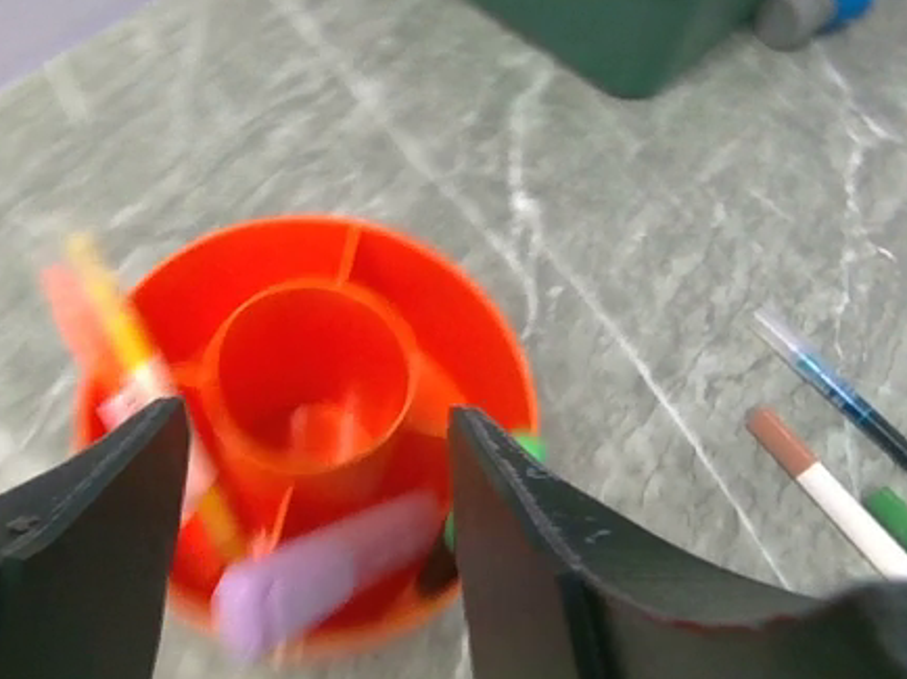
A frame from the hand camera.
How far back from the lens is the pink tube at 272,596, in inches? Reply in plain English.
The camera sees the pink tube at 272,596 at a depth of 8.4 inches.
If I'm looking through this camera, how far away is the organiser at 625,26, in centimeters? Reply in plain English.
The z-distance from the camera to the organiser at 625,26 is 42.8 centimeters.
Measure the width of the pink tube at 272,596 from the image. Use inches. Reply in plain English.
The width across the pink tube at 272,596 works out to 0.9 inches.
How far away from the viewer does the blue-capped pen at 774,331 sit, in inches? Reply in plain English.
In camera coordinates, the blue-capped pen at 774,331 has a depth of 15.2 inches.
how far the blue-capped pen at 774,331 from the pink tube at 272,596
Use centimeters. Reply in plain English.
The vector from the blue-capped pen at 774,331 to the pink tube at 272,596 has a length of 28.8 centimeters.
